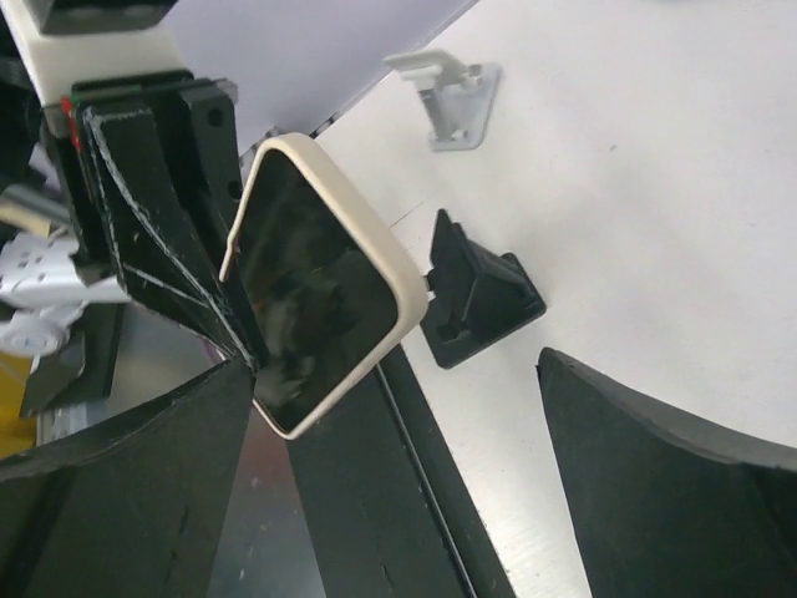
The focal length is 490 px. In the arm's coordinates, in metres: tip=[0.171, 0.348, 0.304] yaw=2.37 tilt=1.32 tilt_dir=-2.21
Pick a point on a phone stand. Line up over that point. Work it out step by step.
Phone stand: at (496, 308)
Going straight down, the gripper lands at: (572, 454)
Offset right in the picture ≈ -0.049 m
Offset up in the picture ≈ 0.132 m
Picture right, in the arm's axes = (cos(yaw), sin(yaw)) = (cos(2.37), sin(2.37)) = (-0.717, 0.697)
Picture up, in the arm's axes = (-sin(yaw), cos(yaw)) = (-0.697, -0.717)
Move = offset right × picture right + offset up × picture up = -0.049 × (-0.717, 0.697) + 0.132 × (-0.697, -0.717) = (-0.057, -0.129) m
Target = tip + move = (0.171, 0.348) + (-0.057, -0.129) = (0.114, 0.219) m
Distance to move = √((-0.057)² + (-0.129)²) = 0.141 m
Lined up before moving (within 0.02 m)? 0.141 ≥ 0.02, so no
